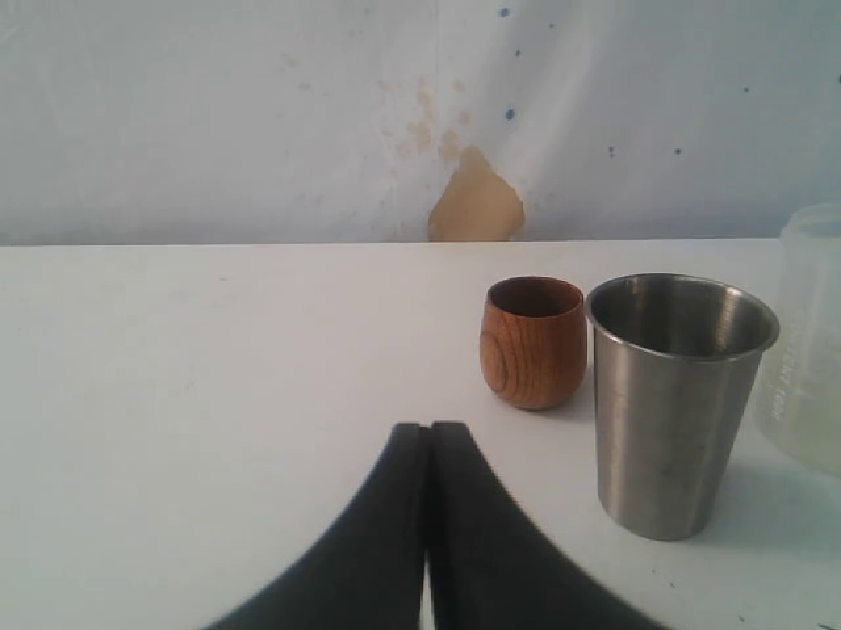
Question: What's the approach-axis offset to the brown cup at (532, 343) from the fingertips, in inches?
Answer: 11 in

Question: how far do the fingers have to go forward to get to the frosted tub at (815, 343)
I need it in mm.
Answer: 228 mm

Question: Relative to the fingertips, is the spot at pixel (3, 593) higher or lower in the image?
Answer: lower

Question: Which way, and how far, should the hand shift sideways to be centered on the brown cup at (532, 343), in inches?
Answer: right 3 in

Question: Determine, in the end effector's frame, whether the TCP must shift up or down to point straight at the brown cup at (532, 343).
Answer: down

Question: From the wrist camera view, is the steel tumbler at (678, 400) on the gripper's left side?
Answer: nope

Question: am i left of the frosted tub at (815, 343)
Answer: yep

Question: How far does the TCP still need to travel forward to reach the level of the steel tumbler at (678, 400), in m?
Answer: 0.16 m

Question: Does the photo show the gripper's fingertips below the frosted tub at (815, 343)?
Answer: yep

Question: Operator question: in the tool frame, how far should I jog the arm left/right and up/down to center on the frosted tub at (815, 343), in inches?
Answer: right 9 in, down 3 in

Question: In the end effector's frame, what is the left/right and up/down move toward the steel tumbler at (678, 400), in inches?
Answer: right 5 in, down 3 in

